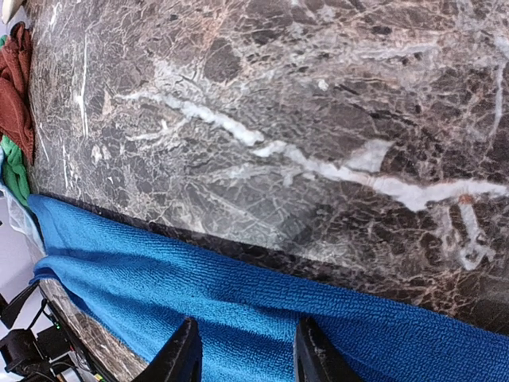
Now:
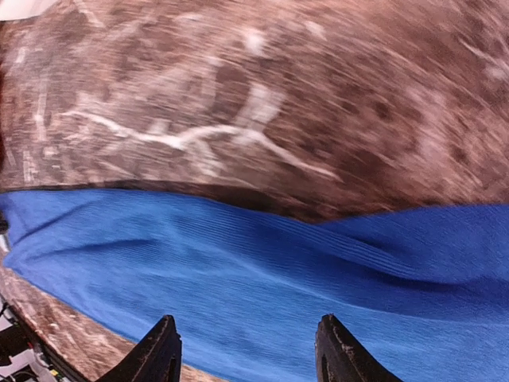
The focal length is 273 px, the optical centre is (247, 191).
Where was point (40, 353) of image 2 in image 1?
[84, 359]
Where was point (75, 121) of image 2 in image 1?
[146, 110]
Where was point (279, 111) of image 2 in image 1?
out of view
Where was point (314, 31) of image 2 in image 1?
out of view
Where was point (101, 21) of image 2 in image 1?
out of view
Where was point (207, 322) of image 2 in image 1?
out of view
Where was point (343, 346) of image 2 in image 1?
on the gripper
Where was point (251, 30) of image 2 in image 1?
out of view
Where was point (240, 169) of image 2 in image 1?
out of view
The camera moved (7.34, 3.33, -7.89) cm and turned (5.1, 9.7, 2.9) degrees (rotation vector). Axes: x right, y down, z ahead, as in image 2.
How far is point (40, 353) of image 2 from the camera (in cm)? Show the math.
In image 1: (84, 359)
Lens distortion: too large to triangulate
Depth by eye ≈ 37.3 cm
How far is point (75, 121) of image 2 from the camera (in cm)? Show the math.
In image 1: (146, 110)
Lens distortion: too large to triangulate
Depth by eye ≈ 18.9 cm
